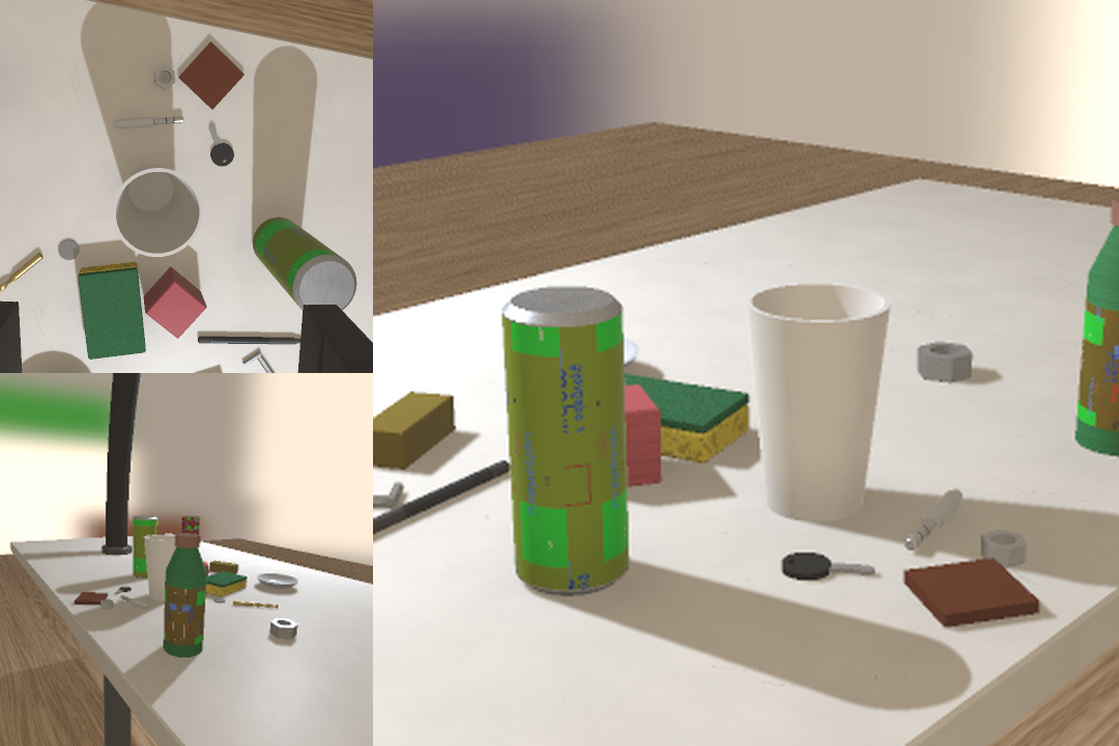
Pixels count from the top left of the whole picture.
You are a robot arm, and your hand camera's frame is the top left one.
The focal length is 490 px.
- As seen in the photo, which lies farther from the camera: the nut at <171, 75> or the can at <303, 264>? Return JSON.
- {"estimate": "nut"}
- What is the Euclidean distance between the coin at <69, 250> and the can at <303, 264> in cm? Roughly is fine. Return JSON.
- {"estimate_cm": 24}
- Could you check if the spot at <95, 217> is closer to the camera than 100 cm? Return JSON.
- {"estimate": true}
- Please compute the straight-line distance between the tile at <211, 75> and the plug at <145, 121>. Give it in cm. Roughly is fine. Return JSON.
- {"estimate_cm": 8}
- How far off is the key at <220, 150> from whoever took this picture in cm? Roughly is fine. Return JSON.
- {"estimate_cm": 50}
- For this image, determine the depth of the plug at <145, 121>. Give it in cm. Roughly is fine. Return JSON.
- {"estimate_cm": 48}
